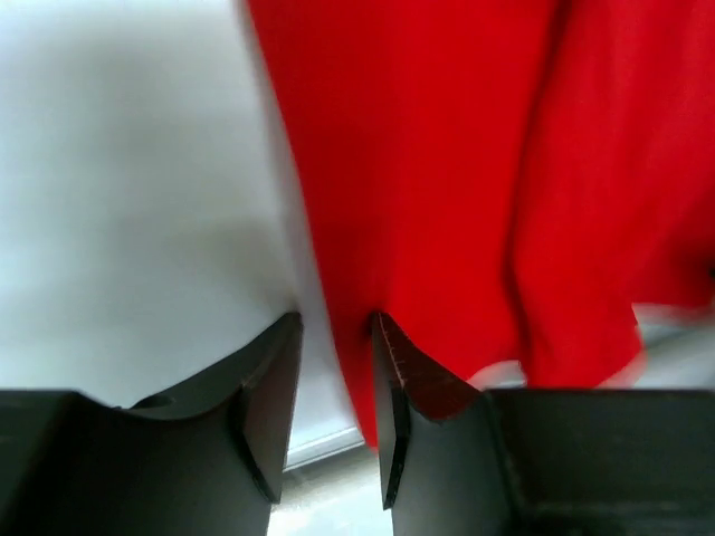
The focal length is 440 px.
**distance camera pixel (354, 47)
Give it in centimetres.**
10.8 cm

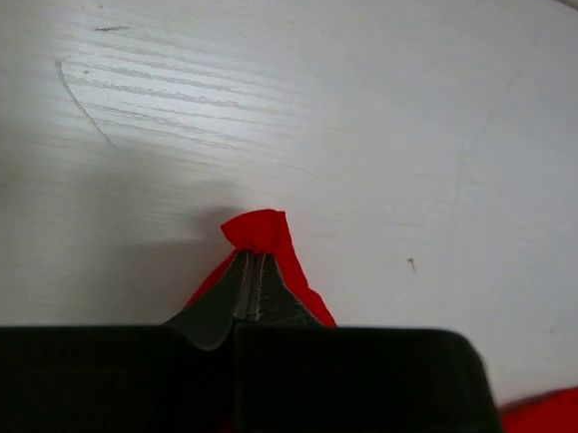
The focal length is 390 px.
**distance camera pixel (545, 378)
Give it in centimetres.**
29.6 cm

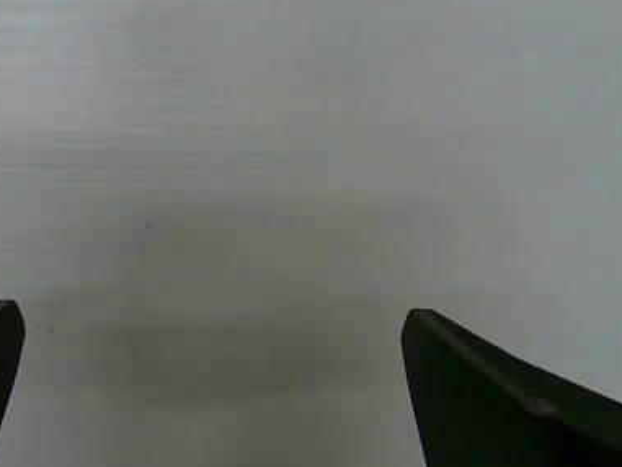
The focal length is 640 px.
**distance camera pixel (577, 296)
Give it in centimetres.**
25.7 cm

